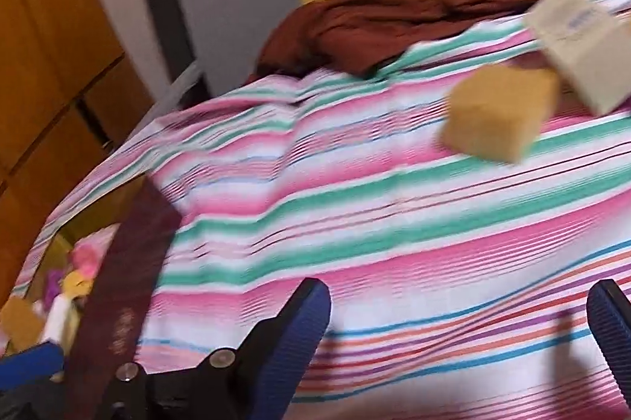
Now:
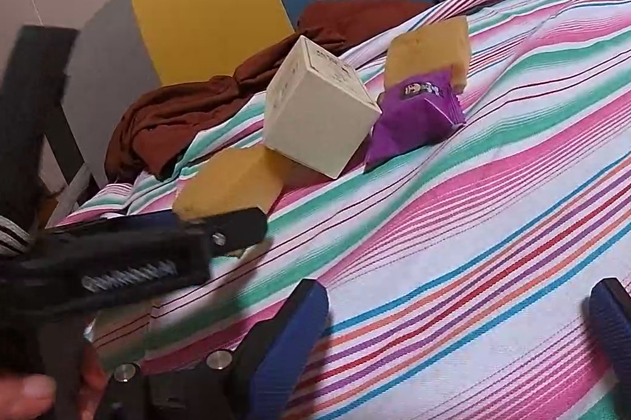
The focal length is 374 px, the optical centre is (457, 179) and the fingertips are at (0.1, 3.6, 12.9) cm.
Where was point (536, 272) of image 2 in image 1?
out of view
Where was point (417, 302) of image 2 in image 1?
out of view
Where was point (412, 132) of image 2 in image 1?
out of view
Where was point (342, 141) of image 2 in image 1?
[622, 86]
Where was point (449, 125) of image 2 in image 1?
out of view
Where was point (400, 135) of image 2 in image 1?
out of view
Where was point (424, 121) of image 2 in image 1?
out of view
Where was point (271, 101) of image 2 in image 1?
[548, 33]
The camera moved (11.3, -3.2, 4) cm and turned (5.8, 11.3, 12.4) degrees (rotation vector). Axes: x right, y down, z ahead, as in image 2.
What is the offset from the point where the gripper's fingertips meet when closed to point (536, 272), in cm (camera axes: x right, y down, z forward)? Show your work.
In image 1: out of view, so can't triangulate
Depth by eye: about 13.2 cm
Right of the camera: about 2.9 cm
Down from the camera: about 3.4 cm
Offset = (right, down, depth) - fingertips = (2.9, 3.4, 13.2) - (0.1, 3.6, 12.9) = (2.8, -0.2, 0.3) cm
Between the fingers? maybe
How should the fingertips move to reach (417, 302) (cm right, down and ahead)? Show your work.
In image 1: out of view, so can't triangulate
Depth by eye: about 13.4 cm
Right of the camera: about -1.5 cm
Down from the camera: about 4.6 cm
Offset = (right, down, depth) - fingertips = (-1.5, 4.6, 13.4) - (0.1, 3.6, 12.9) = (-1.6, 1.0, 0.5) cm
Between the fingers? maybe
